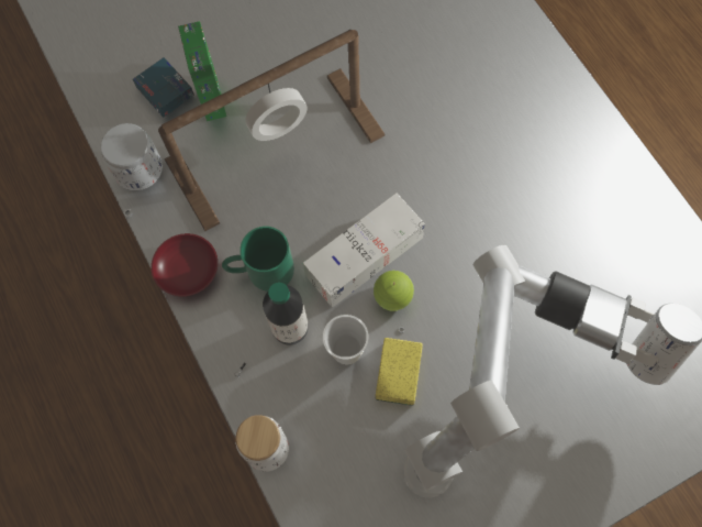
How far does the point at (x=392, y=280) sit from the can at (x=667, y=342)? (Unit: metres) 0.43 m.
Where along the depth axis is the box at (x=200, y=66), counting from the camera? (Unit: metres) 1.44 m.
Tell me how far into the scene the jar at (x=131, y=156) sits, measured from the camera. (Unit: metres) 1.47 m.
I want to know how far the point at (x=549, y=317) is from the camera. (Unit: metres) 1.27 m.
